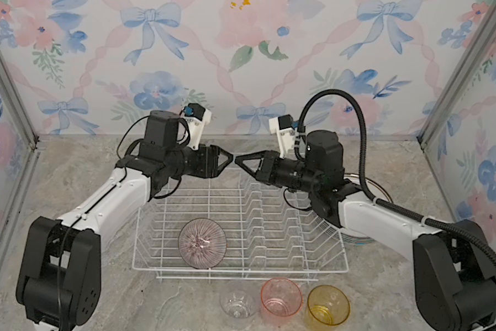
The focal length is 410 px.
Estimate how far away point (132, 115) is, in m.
1.204
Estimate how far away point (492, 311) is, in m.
0.523
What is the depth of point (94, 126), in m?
1.236
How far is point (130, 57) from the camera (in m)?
1.061
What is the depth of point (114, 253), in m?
0.991
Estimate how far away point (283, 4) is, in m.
0.952
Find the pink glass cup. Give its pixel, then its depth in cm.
(280, 302), 90.6 cm
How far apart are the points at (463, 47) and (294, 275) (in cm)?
71.1
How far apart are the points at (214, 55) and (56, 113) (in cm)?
49.6
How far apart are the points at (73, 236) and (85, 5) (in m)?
0.657
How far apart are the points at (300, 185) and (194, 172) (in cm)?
21.2
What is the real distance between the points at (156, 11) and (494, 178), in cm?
89.2
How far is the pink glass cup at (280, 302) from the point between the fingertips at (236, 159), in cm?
32.8
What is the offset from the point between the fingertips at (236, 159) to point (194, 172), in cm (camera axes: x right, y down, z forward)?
-9.0, 2.8, -4.9
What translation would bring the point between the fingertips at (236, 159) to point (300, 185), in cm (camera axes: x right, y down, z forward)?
11.8, 5.6, -8.5
